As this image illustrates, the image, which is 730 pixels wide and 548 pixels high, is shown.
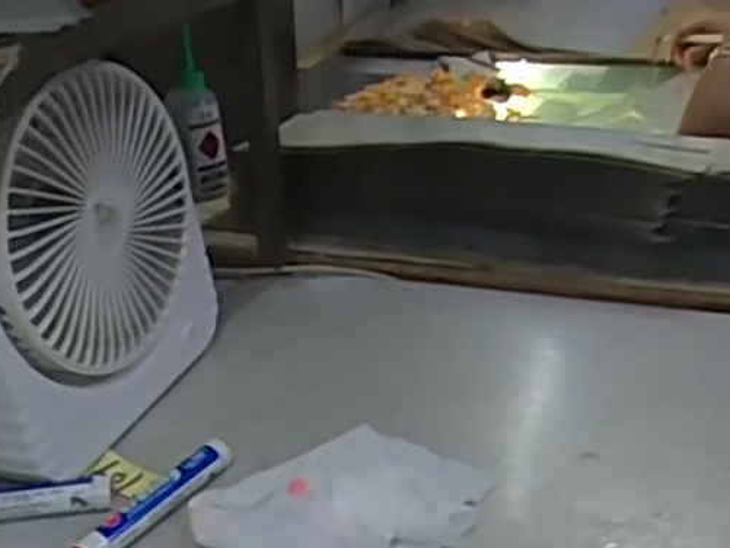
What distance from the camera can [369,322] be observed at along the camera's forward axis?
2.183 feet

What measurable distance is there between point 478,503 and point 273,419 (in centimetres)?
13.9

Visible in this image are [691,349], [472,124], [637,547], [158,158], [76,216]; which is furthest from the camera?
[472,124]

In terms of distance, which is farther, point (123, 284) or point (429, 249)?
point (429, 249)

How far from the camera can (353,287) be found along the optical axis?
724 mm

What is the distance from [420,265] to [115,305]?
0.937ft

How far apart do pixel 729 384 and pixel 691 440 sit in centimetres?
7.2

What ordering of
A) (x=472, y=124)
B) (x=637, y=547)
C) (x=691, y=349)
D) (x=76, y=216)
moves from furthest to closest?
1. (x=472, y=124)
2. (x=691, y=349)
3. (x=76, y=216)
4. (x=637, y=547)

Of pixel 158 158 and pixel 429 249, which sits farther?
pixel 429 249

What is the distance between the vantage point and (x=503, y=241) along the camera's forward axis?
77.4cm

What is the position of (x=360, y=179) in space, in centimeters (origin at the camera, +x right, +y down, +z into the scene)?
(-0.4, -7.7, 79.9)

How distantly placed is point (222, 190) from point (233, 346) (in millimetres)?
294

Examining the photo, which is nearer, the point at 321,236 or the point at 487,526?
the point at 487,526

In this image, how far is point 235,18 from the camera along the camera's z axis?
2.191 feet

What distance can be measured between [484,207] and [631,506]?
31.6 centimetres

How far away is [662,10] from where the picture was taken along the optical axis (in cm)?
214.3

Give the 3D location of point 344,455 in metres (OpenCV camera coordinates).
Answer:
(-0.011, 0.096, 0.516)

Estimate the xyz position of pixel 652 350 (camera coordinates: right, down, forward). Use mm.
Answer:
(186, 50, 636)

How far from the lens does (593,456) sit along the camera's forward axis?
52.7 centimetres

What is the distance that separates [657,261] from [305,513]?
0.382 m

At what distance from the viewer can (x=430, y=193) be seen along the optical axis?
2.528ft

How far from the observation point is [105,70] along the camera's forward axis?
20.15 inches

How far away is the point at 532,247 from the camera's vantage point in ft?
2.493
